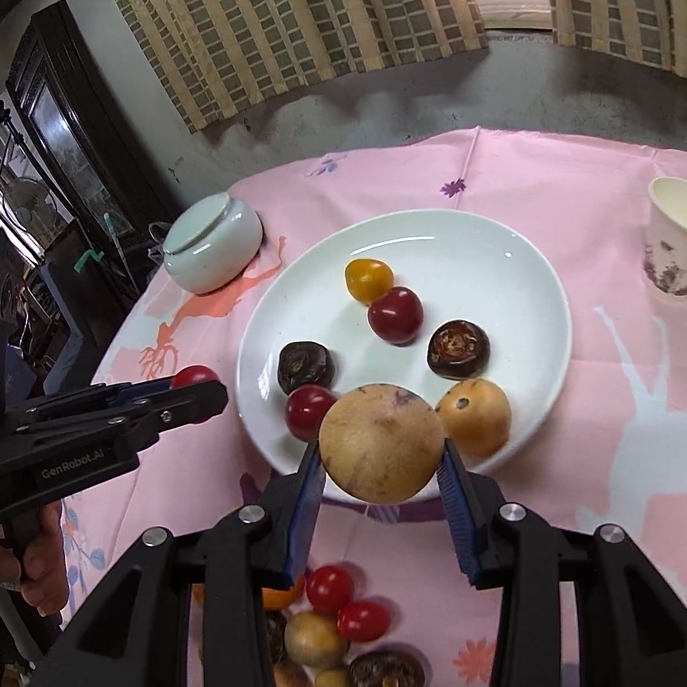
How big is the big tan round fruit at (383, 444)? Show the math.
Real size ≈ 4.0 cm
Edge pixels: (326, 413), (434, 472)
Size in the image = sqrt((434 - 326)^2 + (472 - 413)^2) = 123 px
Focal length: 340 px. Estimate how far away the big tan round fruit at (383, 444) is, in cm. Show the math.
Depth = focal length * real size / size in the image = 340 * 4.0 / 123 = 11.1 cm
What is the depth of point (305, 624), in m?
0.155
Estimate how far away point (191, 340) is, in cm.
35.1
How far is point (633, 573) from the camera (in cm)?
4.8
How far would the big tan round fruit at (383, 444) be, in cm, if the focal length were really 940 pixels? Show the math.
Depth = focal length * real size / size in the image = 940 * 4.0 / 123 = 30.6 cm
